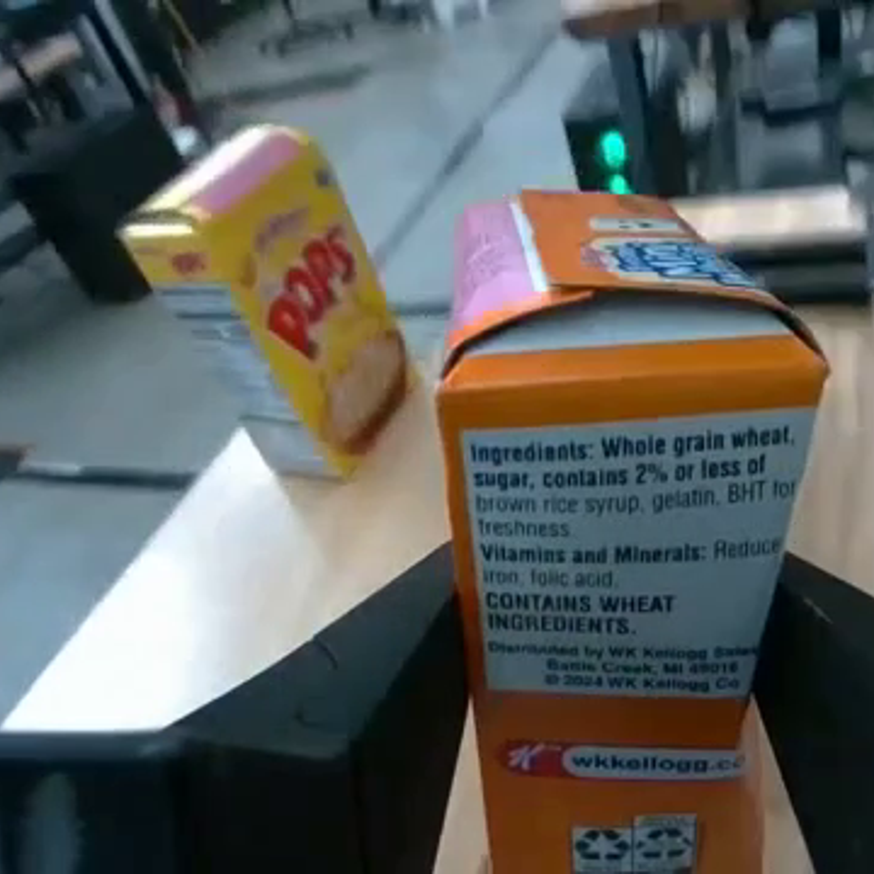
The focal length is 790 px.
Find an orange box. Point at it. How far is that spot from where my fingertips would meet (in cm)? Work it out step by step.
Where the fingertips would meet: pixel (619, 581), depth ≈ 11.0 cm
Orange box: pixel (634, 372), depth ≈ 7.6 cm
Ahead = object depth − fingertip depth = 7.6 − 11.0 = -3.4 cm
Right of the fingertips ≈ -0.2 cm
Down from the fingertips ≈ -2.6 cm
Straight-line distance = √(ahead² + right² + down²) = √((-3.4)² + (-0.2)² + (-2.6)²) = 4.3 cm
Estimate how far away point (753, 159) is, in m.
2.196
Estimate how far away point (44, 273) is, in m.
3.515
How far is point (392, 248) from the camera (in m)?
2.913
